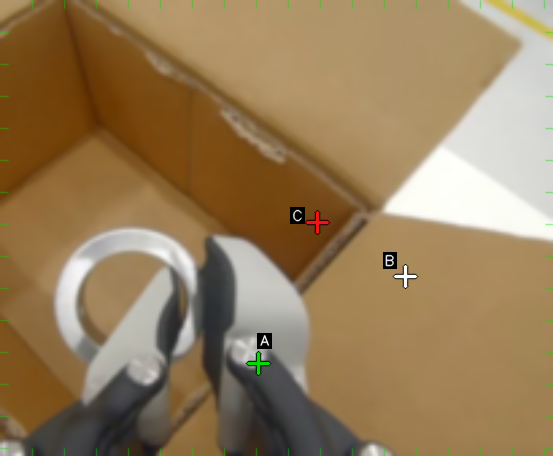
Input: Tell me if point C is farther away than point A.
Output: yep
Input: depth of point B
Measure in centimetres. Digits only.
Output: 19.0
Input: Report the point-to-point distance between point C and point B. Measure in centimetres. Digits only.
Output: 9.7
